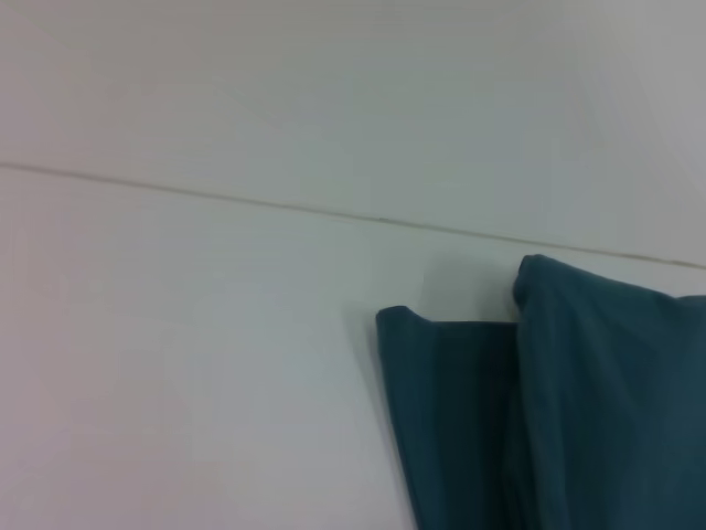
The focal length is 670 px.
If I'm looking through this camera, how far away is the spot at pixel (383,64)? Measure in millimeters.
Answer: About 417 millimeters
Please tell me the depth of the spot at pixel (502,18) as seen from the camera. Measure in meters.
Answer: About 0.513 meters
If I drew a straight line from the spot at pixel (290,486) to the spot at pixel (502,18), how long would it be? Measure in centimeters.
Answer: About 41.5 centimeters
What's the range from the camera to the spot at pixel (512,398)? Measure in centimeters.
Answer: About 26.8 centimeters
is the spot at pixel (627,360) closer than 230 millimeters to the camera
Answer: No
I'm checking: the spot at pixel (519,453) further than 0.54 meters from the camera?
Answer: No
